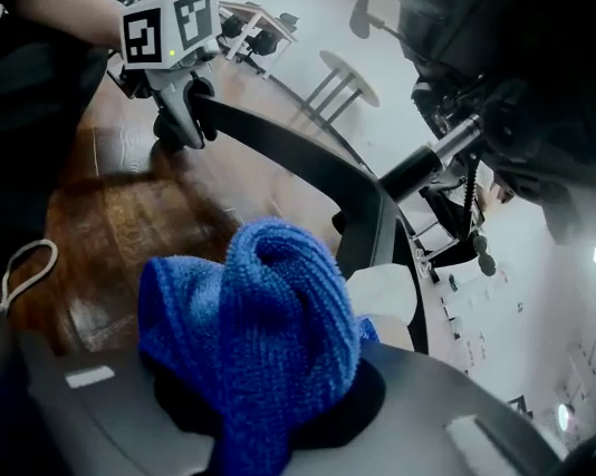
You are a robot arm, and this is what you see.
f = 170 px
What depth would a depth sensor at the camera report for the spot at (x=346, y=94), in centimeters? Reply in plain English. Close to 196.0 cm.
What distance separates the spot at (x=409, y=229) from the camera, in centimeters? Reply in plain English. The camera is 237.4 cm from the spot at (x=409, y=229).
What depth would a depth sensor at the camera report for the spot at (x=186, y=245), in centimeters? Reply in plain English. Estimated at 16.8 cm.
